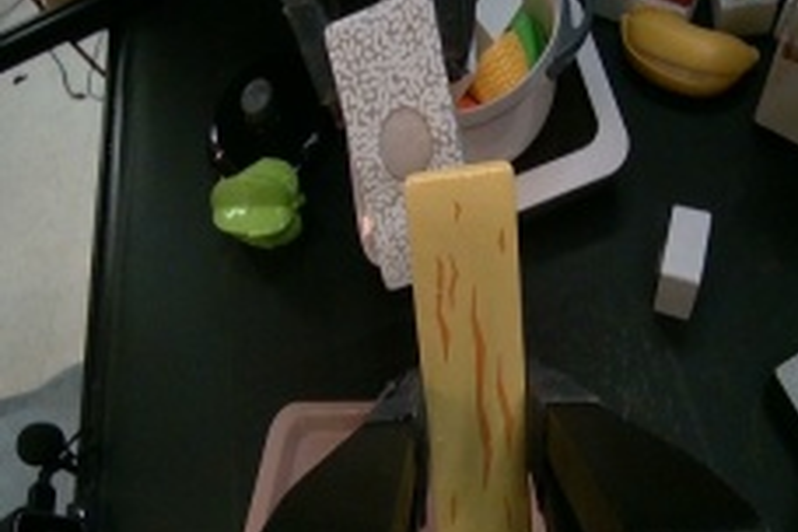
true length of the banana @ 698,47:
73 mm
sensor-to-green fruit @ 253,208 distance:
352 mm
the banana @ 698,47 z distance from camera:
315 mm
